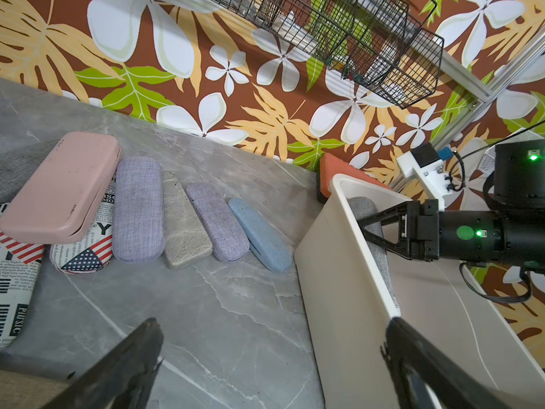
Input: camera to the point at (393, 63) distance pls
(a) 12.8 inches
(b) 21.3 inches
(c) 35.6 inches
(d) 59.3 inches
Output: b
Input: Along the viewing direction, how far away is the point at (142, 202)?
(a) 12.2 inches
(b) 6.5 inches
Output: a
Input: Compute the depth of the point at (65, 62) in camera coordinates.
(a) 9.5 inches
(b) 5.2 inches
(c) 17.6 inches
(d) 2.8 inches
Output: c
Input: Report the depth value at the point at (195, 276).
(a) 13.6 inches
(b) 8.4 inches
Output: a
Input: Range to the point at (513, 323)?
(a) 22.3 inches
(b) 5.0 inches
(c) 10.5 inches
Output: a
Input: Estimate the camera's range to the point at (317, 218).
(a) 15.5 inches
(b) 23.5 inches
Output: a
